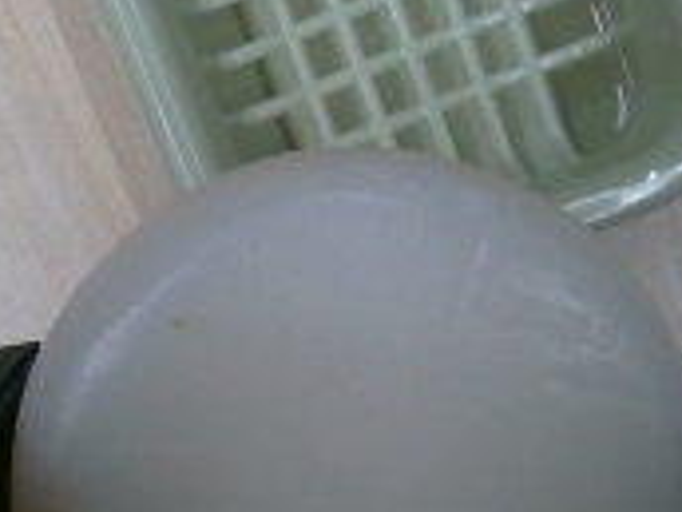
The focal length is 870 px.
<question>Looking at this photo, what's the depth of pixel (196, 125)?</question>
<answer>about 131 millimetres</answer>
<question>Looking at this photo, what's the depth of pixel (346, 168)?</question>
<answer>about 75 millimetres</answer>
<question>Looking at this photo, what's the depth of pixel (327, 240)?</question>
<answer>about 71 millimetres</answer>
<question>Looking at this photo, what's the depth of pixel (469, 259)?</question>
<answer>about 72 millimetres</answer>
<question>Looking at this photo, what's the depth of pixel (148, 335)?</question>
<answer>about 70 millimetres</answer>
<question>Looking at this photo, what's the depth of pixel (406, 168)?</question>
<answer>about 76 millimetres</answer>
